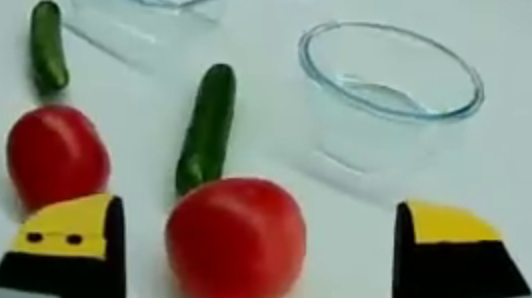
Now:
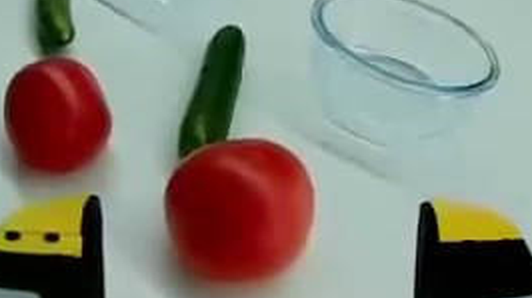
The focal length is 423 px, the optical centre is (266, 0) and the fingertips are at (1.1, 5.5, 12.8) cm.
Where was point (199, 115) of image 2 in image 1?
[194, 154]
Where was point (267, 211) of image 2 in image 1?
[260, 244]
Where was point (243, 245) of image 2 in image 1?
[238, 276]
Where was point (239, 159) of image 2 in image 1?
[233, 197]
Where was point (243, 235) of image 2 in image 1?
[238, 266]
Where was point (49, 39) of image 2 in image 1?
[44, 83]
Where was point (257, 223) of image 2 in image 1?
[250, 255]
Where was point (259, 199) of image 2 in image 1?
[252, 233]
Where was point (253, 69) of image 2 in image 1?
[243, 105]
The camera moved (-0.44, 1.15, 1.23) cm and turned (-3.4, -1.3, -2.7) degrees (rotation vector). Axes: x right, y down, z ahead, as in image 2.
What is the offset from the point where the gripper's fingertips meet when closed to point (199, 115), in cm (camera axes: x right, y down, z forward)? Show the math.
In image 1: (194, 154)
Lens distortion: small
Without the rotation = (194, 154) rotated by (3.4, 1.3, 2.7) degrees = (199, 122)
Parallax in y = 122 - 115 = 7 px, too small to triangulate
Estimated depth: about 25.7 cm
Right of the camera: about -4.2 cm
Down from the camera: about 7.2 cm
From the fingertips = (right, down, depth) - fingertips = (-4.2, 7.2, 25.7) - (1.1, 5.5, 12.8) = (-5.3, 1.7, 12.9) cm
Would the fingertips close on that exact spot? no
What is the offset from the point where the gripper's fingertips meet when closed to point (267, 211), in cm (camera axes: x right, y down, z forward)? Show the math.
In image 1: (260, 244)
Lens distortion: too large to triangulate
Estimated depth: about 16.6 cm
Right of the camera: about 0.0 cm
Down from the camera: about 9.1 cm
From the fingertips = (right, down, depth) - fingertips = (0.0, 9.1, 16.6) - (1.1, 5.5, 12.8) = (-1.1, 3.6, 3.8) cm
Would the fingertips close on that exact spot? no
